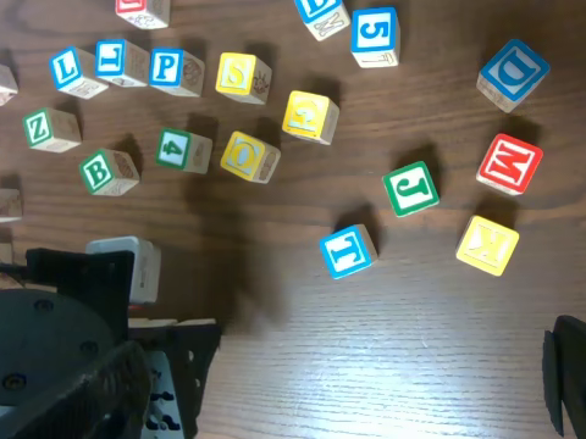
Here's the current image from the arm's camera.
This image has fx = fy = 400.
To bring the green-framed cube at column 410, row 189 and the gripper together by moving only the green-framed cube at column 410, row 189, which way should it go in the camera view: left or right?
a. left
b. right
a. left
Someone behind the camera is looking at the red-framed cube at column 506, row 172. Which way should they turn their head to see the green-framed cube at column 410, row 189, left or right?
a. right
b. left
b. left
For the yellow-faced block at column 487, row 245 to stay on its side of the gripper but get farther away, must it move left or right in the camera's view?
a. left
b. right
b. right
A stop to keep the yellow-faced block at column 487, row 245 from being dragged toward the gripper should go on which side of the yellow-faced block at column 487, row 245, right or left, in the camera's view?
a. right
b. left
b. left
